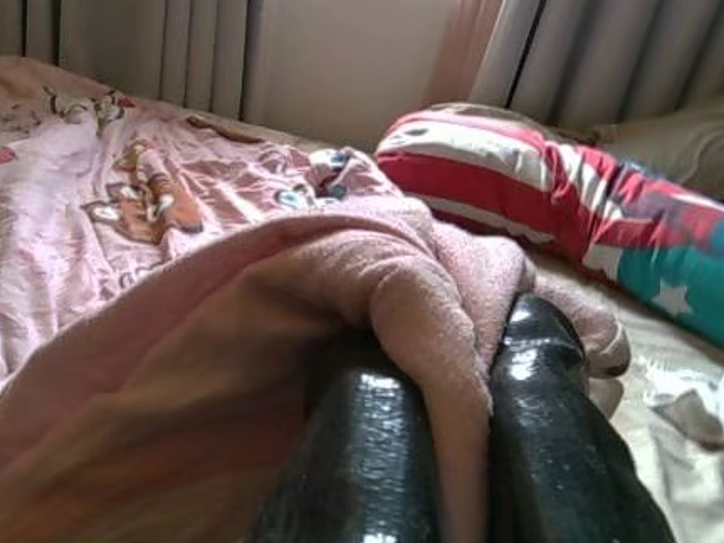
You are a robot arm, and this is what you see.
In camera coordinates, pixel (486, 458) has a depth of 6.3 cm.
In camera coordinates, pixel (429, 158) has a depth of 123.5 cm.
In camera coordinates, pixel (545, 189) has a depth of 118.3 cm.
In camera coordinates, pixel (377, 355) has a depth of 7.1 cm.
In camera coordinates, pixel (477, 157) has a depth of 121.1 cm.
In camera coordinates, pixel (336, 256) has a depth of 8.0 cm.
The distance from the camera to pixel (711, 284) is 99.5 cm.
